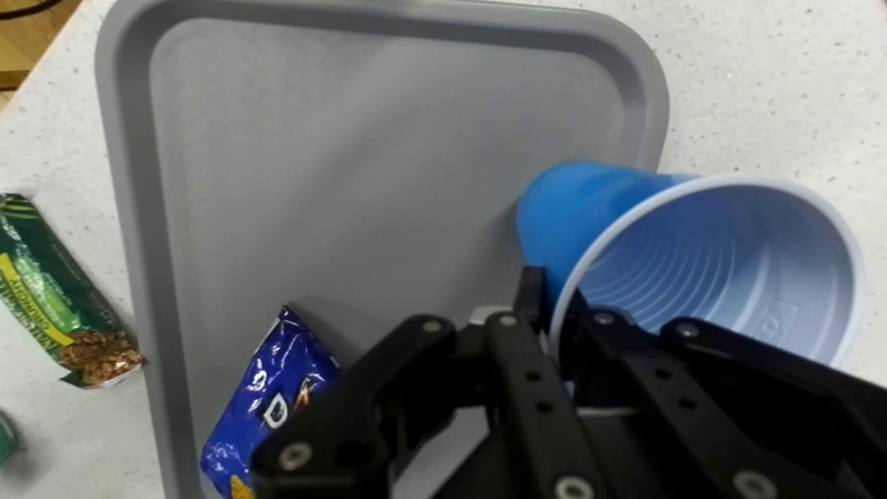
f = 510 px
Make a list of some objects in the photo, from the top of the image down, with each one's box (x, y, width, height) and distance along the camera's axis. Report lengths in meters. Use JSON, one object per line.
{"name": "gray tray", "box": [96, 0, 572, 498], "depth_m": 0.297}
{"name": "green object", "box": [0, 194, 121, 175], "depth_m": 0.308}
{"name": "blue snack bag", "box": [200, 306, 139, 193], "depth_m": 0.322}
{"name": "green object", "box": [0, 414, 17, 50], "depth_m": 0.375}

